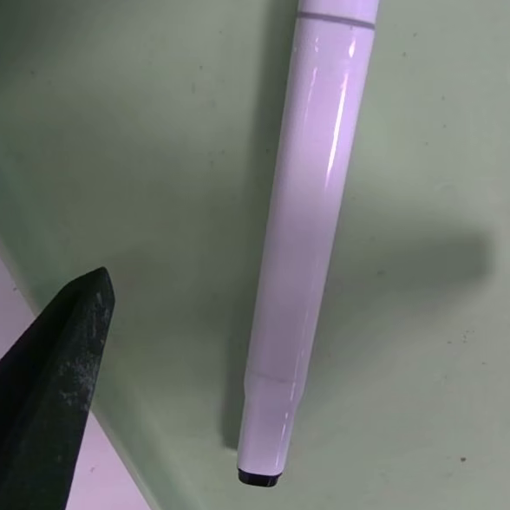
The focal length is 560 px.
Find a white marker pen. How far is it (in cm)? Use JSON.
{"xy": [304, 238], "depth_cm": 12.9}
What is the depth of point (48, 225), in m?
0.143
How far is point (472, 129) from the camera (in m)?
0.130
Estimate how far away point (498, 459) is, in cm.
16.6
